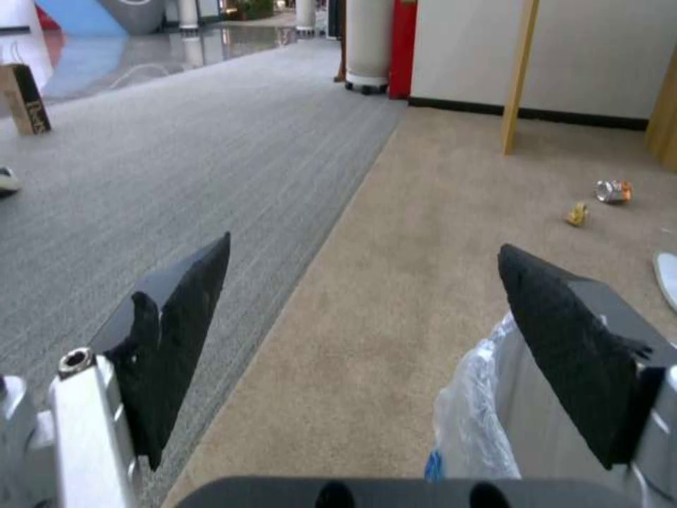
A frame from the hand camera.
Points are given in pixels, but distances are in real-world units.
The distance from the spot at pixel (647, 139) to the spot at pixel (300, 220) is 1.838m.
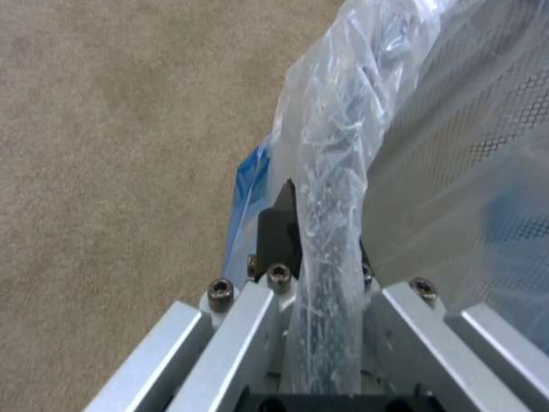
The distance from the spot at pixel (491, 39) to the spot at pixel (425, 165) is 0.070m.
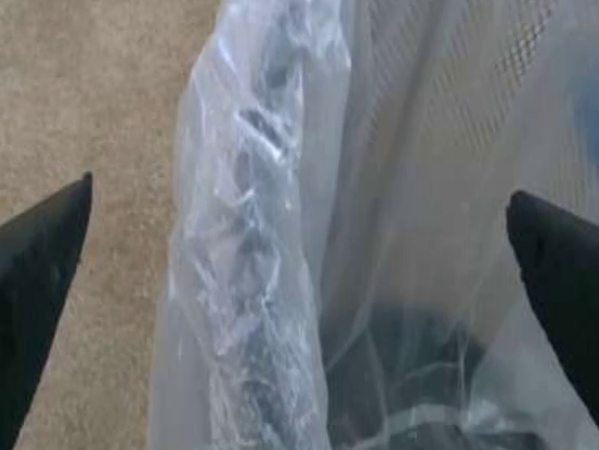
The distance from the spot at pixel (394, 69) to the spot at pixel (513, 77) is 0.052m.
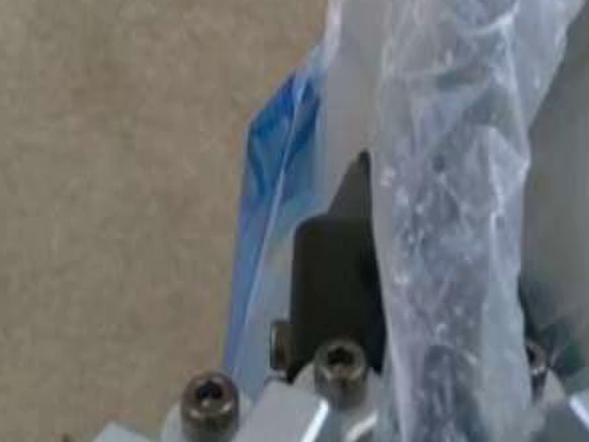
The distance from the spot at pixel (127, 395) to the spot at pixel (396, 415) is 0.311m.
